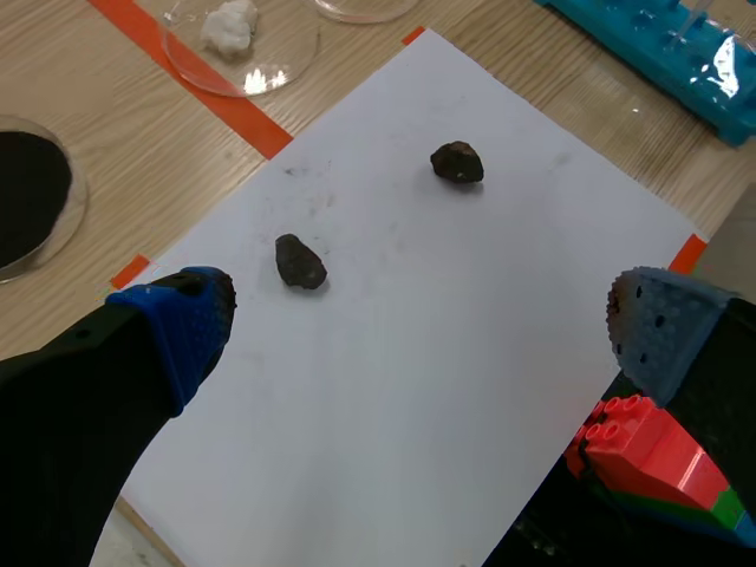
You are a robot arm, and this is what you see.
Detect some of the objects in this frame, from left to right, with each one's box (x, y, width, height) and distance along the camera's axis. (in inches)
- glass petri dish: [0, 116, 87, 168], 9.1 in
- black powder: [0, 131, 72, 137], 9.2 in
- white paper sheet: [125, 32, 568, 535], 9.4 in
- glass petri dish: [161, 0, 159, 97], 10.9 in
- white cotton ball: [201, 0, 57, 57], 10.3 in
- dark rock: [275, 234, 52, 55], 8.6 in
- dark rock: [431, 141, 53, 43], 9.6 in
- blue toy brick: [535, 0, 221, 146], 11.0 in
- blue toy brick: [607, 268, 128, 140], 3.7 in

